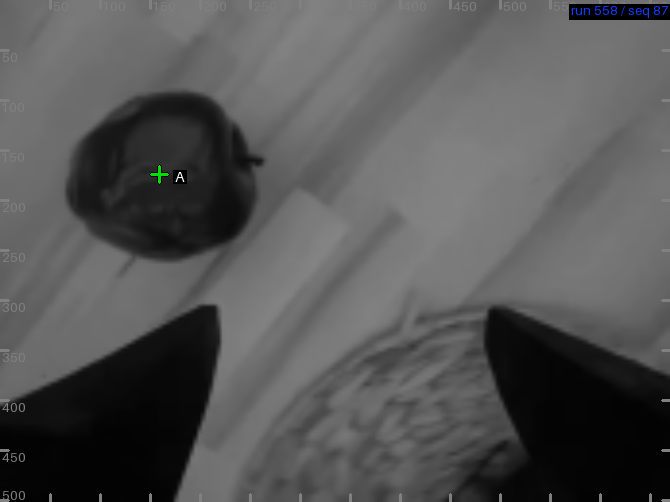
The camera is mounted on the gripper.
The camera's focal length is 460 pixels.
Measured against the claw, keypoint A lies left.
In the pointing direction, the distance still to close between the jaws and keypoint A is 9.6 cm.
